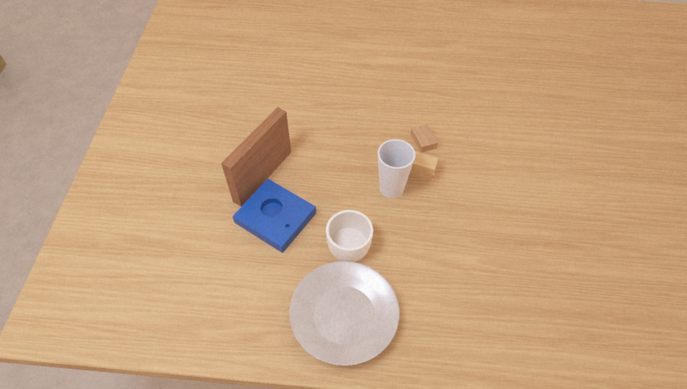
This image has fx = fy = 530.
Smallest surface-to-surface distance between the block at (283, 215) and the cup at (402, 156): 13 cm
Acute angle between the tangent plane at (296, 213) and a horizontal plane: 0 degrees
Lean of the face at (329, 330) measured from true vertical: 90 degrees
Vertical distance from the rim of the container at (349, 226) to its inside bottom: 5 cm
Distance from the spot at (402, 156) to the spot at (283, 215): 25 cm
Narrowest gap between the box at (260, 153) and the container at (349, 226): 18 cm
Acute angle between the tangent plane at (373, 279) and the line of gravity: 61 degrees
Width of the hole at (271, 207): 4 cm
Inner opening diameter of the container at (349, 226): 8 cm
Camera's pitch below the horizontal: 55 degrees
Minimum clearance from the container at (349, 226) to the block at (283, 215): 5 cm
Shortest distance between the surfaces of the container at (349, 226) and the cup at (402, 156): 8 cm
